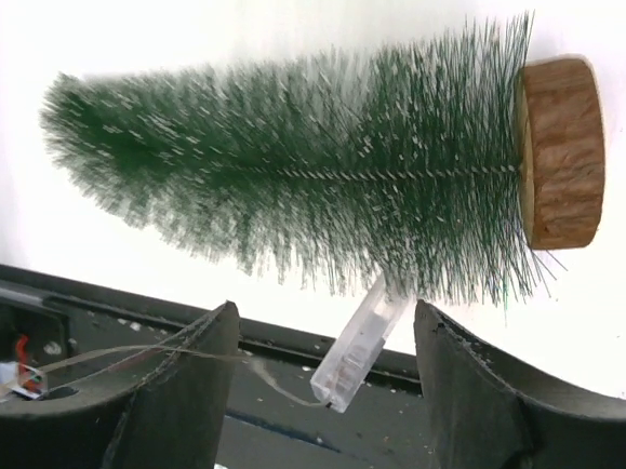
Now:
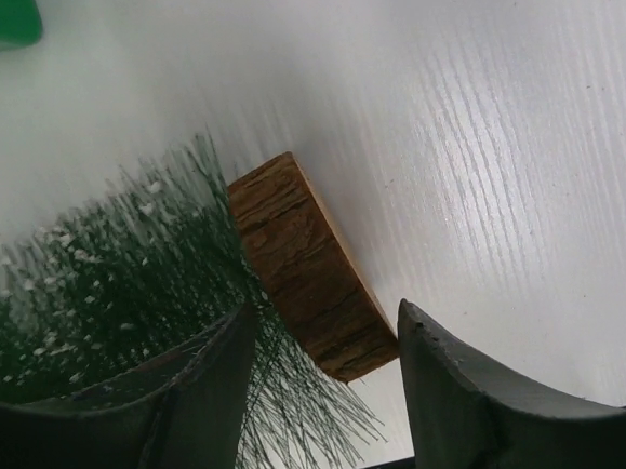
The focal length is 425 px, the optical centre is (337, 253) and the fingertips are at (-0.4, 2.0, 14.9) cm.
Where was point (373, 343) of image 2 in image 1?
[586, 210]
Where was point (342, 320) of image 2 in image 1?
[578, 179]
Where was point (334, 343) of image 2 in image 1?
[561, 196]
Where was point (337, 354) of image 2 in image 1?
[557, 207]
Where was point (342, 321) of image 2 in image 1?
[577, 179]
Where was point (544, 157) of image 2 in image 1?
out of view
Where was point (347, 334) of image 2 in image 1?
[575, 192]
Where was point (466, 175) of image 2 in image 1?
out of view
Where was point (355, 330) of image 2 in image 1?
[583, 191]
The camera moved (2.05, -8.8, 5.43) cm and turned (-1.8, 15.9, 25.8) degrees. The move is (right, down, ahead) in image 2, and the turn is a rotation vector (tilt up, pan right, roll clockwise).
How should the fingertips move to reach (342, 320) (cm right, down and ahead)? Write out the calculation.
Match in image 1: (578, 179)
Lens distortion: small
Without the rotation = (578, 179) rotated by (1.8, -15.9, -25.8) degrees = (393, 108)
Parallax in y = 108 - 320 = -212 px
Pixels from centre = 108 - 253 = -145 px
Depth = (focal length * move down - pixels from centre * move ahead) / parallax = (425 * (-8.8) - (-145) * 5.43) / (-212) = (-3740 - (-787.35)) / (-212) = -2952.65 / (-212) = 13.9 cm
Right of the camera = (x - centre x) * depth / focal length = (342 - 337) * 13.9 / 425 = 0.2 cm
Down from the camera = (y - centre y) * depth / focal length = (320 - 253) * 13.9 / 425 = 2.2 cm
Offset = (right, down, depth) - fingertips = (0.2, 2.2, 13.9) - (-0.4, 2.0, 14.9) = (0.6, 0.2, -1.0) cm
Would the fingertips close on that exact spot? yes
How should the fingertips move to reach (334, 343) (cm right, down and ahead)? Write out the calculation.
Match in image 1: (561, 196)
Lens distortion: small
Without the rotation = (561, 196) rotated by (1.8, -15.9, -25.8) degrees = (386, 128)
Parallax in y = 128 - 343 = -215 px
Pixels from centre = 128 - 253 = -125 px
Depth = (focal length * move down - pixels from centre * move ahead) / parallax = (425 * (-8.8) - (-125) * 5.43) / (-215) = (-3740 - (-678.75)) / (-215) = -3061.25 / (-215) = 14.2 cm
Right of the camera = (x - centre x) * depth / focal length = (334 - 337) * 14.2 / 425 = -0.1 cm
Down from the camera = (y - centre y) * depth / focal length = (343 - 253) * 14.2 / 425 = 3.0 cm
Offset = (right, down, depth) - fingertips = (-0.1, 3.0, 14.2) - (-0.4, 2.0, 14.9) = (0.3, 1.0, -0.7) cm
Would the fingertips close on that exact spot? yes
